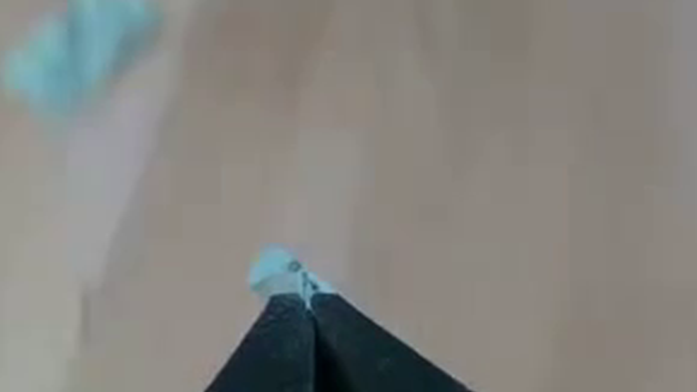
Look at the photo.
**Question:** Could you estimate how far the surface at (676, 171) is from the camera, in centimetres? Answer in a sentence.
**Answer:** The surface at (676, 171) lies at roughly 27.2cm from the camera.

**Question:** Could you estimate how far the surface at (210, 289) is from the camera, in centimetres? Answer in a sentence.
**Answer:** The surface at (210, 289) lies at roughly 24.4cm from the camera.

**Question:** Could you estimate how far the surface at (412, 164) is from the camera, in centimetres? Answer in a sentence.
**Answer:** The surface at (412, 164) lies at roughly 26.4cm from the camera.

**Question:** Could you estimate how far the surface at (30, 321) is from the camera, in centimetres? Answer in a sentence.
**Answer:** The surface at (30, 321) lies at roughly 23.5cm from the camera.

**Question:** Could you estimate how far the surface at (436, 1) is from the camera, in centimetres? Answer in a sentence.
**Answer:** The surface at (436, 1) lies at roughly 28.6cm from the camera.

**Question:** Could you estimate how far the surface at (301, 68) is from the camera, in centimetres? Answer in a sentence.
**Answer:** The surface at (301, 68) lies at roughly 27.2cm from the camera.

